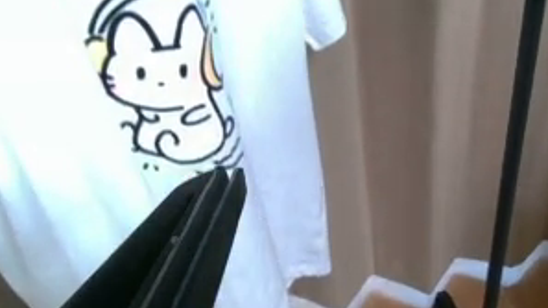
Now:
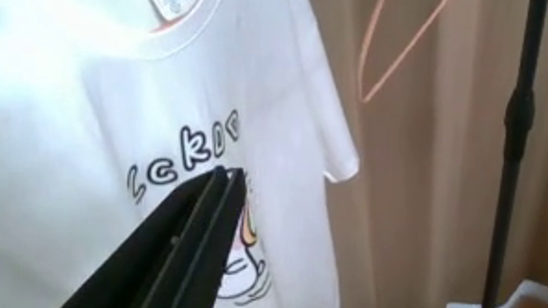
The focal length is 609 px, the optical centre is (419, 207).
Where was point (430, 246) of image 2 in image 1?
[435, 170]
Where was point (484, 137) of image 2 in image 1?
[495, 40]
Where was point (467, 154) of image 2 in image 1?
[476, 61]
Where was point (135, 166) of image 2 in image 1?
out of view
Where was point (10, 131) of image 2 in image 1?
out of view
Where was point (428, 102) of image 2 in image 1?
out of view
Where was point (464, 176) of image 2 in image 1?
[472, 89]
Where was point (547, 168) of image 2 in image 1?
out of view
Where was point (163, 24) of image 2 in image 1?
out of view
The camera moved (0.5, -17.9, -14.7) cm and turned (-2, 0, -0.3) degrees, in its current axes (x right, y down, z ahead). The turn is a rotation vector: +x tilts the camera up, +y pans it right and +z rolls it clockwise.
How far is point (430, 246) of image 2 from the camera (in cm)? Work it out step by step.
Same point in image 1: (435, 170)
Lens distortion: small
Without the rotation = (435, 170) rotated by (2, 0, 0.3) degrees = (435, 149)
Disparity in y = 149 - 246 = -97 px
Pixels from centre = 149 - 207 = -58 px
Depth = (focal length * move down - pixels from centre * move ahead) / disparity = (609 * (-17.9) - (-58) * (-14.7)) / (-97) = (-10901.1 - 852.6) / (-97) = -11753.7 / (-97) = 121.2 cm
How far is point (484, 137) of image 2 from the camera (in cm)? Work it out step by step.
Same point in image 1: (495, 40)
Lens distortion: small
Without the rotation = (495, 40) rotated by (2, 0, 0.3) degrees = (497, 17)
Disparity in y = 17 - 137 = -120 px
Pixels from centre = 17 - 207 = -190 px
Depth = (focal length * move down - pixels from centre * move ahead) / disparity = (609 * (-17.9) - (-190) * (-14.7)) / (-120) = (-10901.1 - 2793) / (-120) = -13694.1 / (-120) = 114.1 cm
